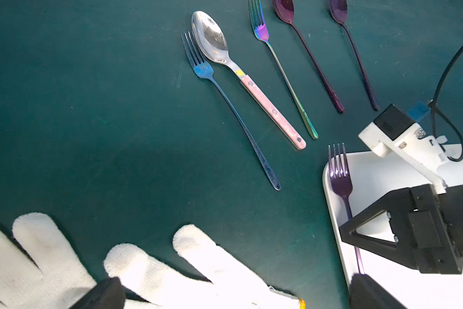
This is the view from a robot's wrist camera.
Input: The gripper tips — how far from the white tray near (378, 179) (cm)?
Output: 29.4cm
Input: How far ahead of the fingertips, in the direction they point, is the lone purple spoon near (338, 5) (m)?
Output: 0.386m
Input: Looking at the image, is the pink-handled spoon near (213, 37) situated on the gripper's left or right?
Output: left
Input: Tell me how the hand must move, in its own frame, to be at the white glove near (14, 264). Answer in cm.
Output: 18.0cm left, 8.0cm down and 6.5cm forward
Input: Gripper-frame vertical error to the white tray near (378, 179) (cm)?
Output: 9.9cm down
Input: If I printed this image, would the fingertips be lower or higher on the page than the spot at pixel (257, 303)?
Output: higher
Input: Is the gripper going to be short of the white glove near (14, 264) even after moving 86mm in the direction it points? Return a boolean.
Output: false
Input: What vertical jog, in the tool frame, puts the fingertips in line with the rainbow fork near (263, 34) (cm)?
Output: 6.3cm up
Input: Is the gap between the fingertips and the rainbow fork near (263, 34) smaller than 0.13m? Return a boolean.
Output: false
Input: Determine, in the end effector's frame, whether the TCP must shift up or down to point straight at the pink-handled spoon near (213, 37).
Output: up
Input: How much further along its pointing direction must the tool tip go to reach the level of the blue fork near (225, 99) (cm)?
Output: 22.1cm
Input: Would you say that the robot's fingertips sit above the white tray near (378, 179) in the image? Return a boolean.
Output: false
